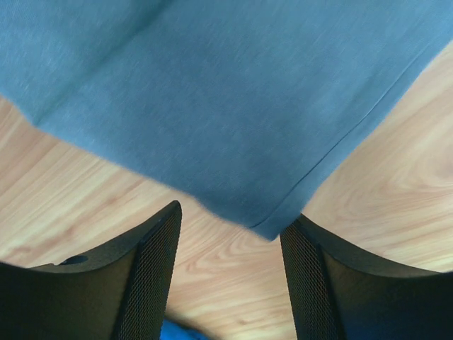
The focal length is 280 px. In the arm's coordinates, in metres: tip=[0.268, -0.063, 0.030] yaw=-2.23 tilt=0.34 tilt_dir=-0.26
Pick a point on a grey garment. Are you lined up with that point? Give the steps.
Grey garment: pixel (235, 102)
Going straight down, the gripper lands at: (233, 191)
Offset right in the picture ≈ 0.000 m
Offset up in the picture ≈ 0.053 m
Picture right, in the arm's axes = (cos(yaw), sin(yaw)) = (cos(-2.23), sin(-2.23)) = (-0.612, -0.790)
Picture up, in the arm's axes = (-sin(yaw), cos(yaw)) = (0.790, -0.612)
Move = offset right × picture right + offset up × picture up = 0.000 × (-0.612, -0.790) + 0.053 × (0.790, -0.612) = (0.042, -0.032) m
Goal = tip + move = (0.268, -0.063) + (0.042, -0.032) = (0.310, -0.095) m
Distance to move = √(0.042² + (-0.032)²) = 0.053 m
Lined up (within 0.02 m)? 0.053 ≥ 0.02, so no
